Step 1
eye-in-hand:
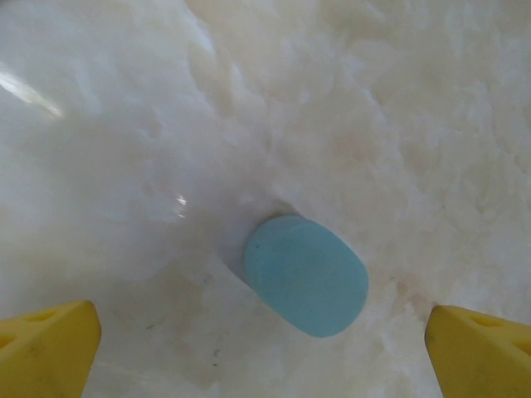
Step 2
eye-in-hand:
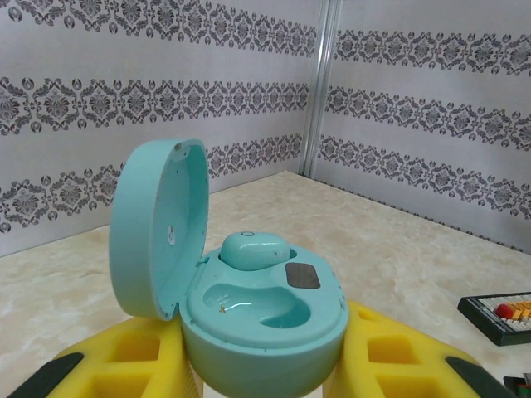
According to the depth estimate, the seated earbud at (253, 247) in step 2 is 9.4 cm from the camera.
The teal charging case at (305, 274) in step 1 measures 3.9 cm across.
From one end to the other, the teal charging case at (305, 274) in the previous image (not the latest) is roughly 6.1 cm.
